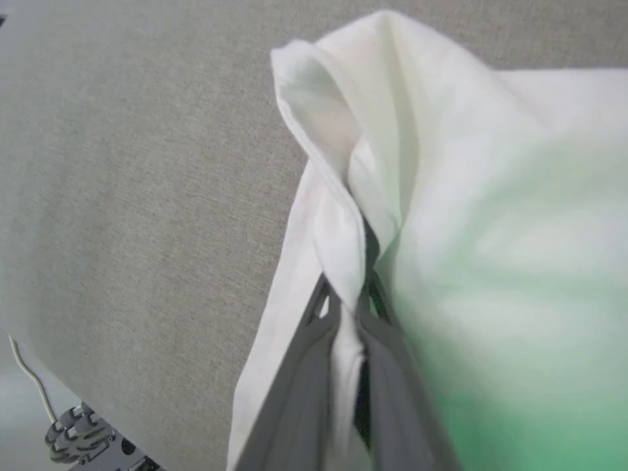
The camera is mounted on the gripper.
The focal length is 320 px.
Does point column 383, row 398 appear deeper in the image than point column 95, row 318? No.
In this picture, how far from the camera is point column 127, row 127? No need to be exact. Roughly 9 inches.
What's the range from the camera to point column 173, row 252? No need to be exact. Roughly 8 inches.
i need the depth for point column 169, row 356
No need to be exact. Roughly 7 inches.
